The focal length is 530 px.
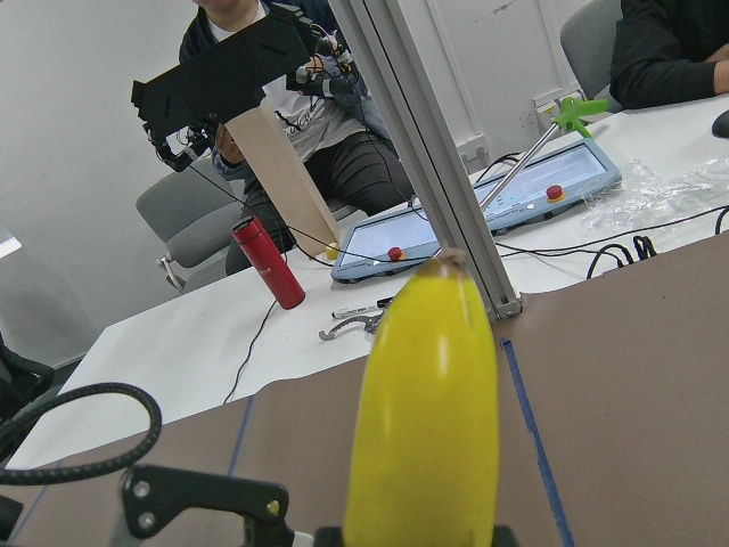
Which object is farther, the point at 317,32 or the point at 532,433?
the point at 317,32

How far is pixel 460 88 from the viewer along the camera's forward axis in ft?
7.89

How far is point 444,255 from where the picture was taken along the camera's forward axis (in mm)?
155

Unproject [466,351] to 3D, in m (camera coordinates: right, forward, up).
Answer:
(0.025, 0.132, -0.020)

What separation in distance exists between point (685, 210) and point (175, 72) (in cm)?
102.5

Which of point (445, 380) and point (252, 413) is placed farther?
point (252, 413)

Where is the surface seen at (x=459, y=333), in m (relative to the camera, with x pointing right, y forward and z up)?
(0.024, 0.134, -0.016)

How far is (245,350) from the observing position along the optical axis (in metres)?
1.15

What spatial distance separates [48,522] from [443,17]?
2.23m

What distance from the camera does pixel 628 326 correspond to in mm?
598

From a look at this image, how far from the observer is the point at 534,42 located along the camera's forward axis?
2302 millimetres

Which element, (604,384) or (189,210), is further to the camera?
(189,210)

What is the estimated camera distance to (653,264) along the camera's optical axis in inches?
25.87

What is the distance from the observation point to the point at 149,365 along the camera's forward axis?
51.23 inches

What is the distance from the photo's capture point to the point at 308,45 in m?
1.15

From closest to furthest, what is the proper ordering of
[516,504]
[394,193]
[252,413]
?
[516,504]
[252,413]
[394,193]

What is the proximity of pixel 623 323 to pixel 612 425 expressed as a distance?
0.468ft

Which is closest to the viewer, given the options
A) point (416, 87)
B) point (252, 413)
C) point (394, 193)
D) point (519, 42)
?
point (416, 87)

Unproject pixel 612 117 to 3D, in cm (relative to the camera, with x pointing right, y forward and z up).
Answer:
(58.2, 124.2, 36.3)

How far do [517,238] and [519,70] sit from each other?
1.63 metres

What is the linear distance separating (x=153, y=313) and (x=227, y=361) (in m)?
0.54

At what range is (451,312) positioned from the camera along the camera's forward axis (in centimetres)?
13.7

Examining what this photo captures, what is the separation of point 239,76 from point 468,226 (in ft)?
2.48
